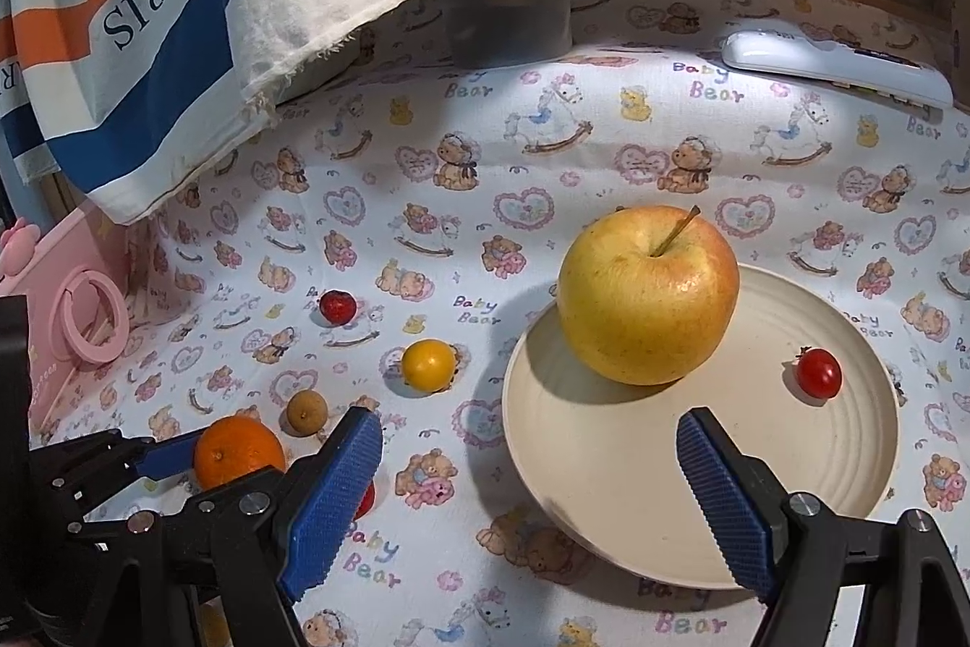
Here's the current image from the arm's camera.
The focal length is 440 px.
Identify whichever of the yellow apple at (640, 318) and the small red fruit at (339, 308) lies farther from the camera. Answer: the small red fruit
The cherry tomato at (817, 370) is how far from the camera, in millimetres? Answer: 188 mm
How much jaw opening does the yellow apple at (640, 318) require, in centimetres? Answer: 8.3 cm
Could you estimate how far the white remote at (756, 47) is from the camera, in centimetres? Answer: 18.0 cm
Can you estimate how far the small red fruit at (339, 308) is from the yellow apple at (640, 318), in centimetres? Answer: 20.3 cm
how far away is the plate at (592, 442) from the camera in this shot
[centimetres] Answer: 19.6 cm
